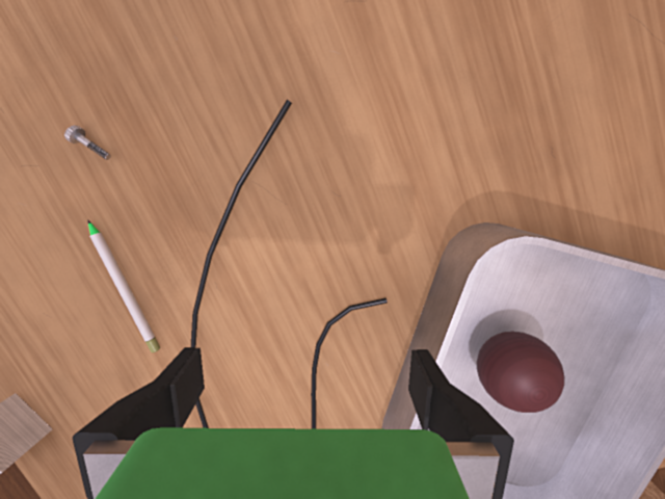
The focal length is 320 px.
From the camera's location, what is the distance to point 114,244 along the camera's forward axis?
11.06 inches

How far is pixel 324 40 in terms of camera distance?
235mm

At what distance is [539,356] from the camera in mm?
228

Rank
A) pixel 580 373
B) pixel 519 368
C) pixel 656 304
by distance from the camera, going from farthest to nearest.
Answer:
1. pixel 580 373
2. pixel 656 304
3. pixel 519 368

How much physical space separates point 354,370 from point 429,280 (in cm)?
10.8

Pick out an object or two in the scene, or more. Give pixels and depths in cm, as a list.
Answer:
- bin (590, 343): 27.4 cm
- bolt (79, 136): 25.2 cm
- pen (124, 288): 28.2 cm
- ball (521, 372): 22.5 cm

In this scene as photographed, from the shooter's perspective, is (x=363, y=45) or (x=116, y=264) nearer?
(x=363, y=45)

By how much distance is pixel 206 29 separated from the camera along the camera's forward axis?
238 mm

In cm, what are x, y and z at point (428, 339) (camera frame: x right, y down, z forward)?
(7.4, 6.9, 24.7)

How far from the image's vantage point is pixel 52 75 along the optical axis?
0.252m

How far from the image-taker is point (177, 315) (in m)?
0.293

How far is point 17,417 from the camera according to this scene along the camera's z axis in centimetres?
31.2

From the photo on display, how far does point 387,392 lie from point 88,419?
30.2 centimetres

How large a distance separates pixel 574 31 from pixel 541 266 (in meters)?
0.171

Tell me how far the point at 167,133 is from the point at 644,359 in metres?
0.422

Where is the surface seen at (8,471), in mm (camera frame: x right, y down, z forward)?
(-1249, 856, 1236)

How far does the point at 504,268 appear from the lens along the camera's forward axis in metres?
0.264

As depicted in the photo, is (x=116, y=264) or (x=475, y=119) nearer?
(x=475, y=119)
